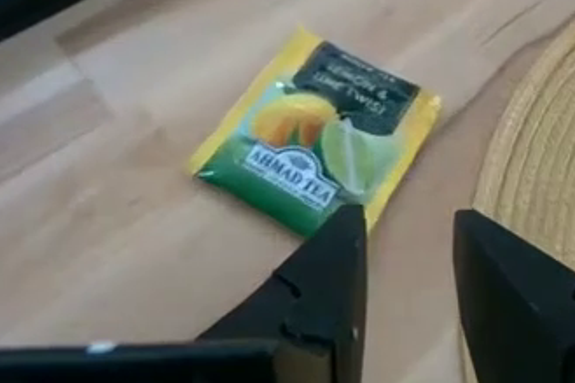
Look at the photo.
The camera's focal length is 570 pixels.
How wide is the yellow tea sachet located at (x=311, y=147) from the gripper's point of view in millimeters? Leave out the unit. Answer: 66
